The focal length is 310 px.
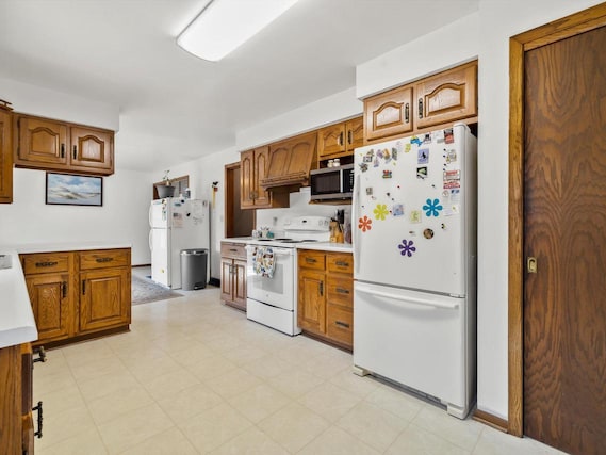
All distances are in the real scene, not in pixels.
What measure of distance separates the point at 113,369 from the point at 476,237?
275 cm

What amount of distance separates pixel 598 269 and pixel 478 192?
0.63m

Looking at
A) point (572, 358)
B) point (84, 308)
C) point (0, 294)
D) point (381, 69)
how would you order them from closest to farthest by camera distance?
point (0, 294) < point (572, 358) < point (381, 69) < point (84, 308)

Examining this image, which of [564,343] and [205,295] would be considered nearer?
[564,343]

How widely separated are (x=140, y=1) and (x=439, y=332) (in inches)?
101

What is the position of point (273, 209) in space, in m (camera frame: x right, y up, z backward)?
(-0.41, 0.25, -4.31)

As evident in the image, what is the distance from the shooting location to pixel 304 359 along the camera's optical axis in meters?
2.56

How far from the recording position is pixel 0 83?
8.92 feet

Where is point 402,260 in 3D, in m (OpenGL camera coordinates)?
(0.63, -0.21, -1.98)

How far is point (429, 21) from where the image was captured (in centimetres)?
198

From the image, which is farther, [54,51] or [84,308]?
[84,308]

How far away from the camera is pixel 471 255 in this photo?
1.84m

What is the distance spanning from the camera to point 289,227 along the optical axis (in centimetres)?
390

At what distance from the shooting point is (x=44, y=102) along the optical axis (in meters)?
2.95

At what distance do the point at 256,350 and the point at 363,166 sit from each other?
1.80 m

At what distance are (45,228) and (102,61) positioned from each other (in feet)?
9.25

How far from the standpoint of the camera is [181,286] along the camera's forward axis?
17.1ft

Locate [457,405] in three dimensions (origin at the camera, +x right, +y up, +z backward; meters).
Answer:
(0.88, -1.02, -1.78)

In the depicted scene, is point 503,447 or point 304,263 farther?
point 304,263

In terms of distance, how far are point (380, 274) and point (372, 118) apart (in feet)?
4.03

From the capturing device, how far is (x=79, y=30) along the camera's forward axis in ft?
6.72

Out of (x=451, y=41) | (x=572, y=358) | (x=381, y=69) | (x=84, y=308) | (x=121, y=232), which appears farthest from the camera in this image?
(x=121, y=232)

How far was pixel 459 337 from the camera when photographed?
1.77 metres
